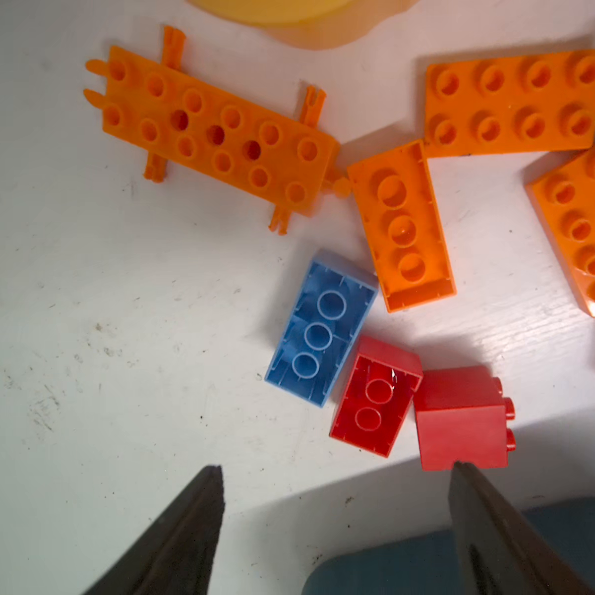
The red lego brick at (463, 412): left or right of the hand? right
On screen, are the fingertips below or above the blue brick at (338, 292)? below
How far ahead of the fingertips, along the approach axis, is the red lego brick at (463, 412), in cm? 4.6 centimeters
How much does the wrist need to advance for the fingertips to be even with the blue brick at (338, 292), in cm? 7.0 centimeters
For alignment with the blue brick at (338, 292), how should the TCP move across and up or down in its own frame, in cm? right 0.1 centimeters and up 2.2 centimeters
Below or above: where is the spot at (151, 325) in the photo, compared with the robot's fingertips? above
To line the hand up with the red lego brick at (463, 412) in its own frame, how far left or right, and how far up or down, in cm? right 5.5 centimeters and down 2.1 centimeters
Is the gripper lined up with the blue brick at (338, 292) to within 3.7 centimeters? yes
